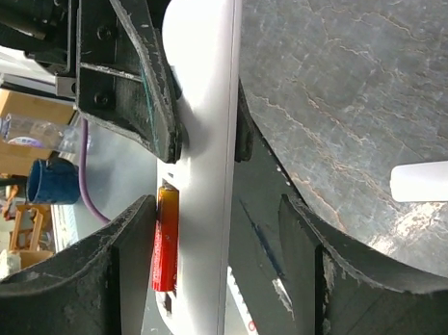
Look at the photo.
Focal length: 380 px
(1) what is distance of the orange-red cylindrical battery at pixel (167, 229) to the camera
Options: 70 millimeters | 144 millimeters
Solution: 144 millimeters
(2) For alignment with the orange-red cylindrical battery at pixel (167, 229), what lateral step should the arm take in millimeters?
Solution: left: 19 millimeters
